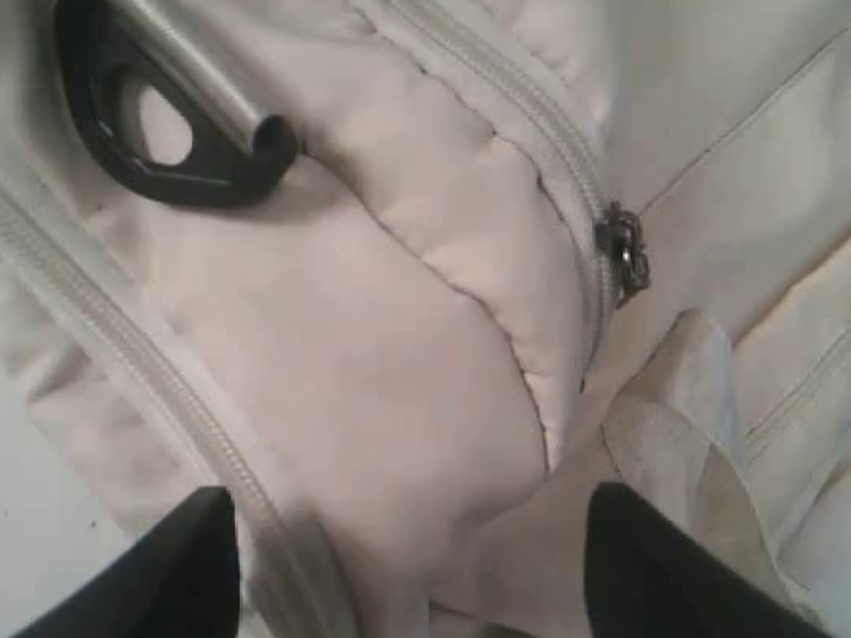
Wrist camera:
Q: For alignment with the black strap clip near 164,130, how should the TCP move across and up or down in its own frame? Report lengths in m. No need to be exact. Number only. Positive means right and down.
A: [-0.04, -0.06]
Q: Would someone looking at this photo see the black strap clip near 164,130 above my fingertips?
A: yes
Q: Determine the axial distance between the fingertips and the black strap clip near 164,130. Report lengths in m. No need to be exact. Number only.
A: 0.04
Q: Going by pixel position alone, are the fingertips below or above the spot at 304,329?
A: below
